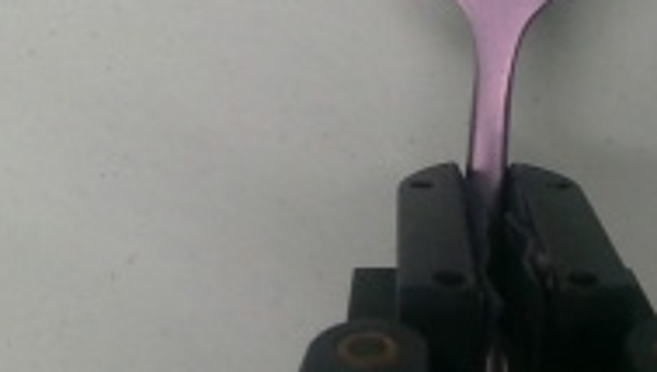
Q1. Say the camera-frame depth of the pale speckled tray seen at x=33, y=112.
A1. about 0.144 m

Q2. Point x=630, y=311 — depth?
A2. about 0.069 m

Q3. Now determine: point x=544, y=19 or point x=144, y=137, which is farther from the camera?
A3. point x=144, y=137

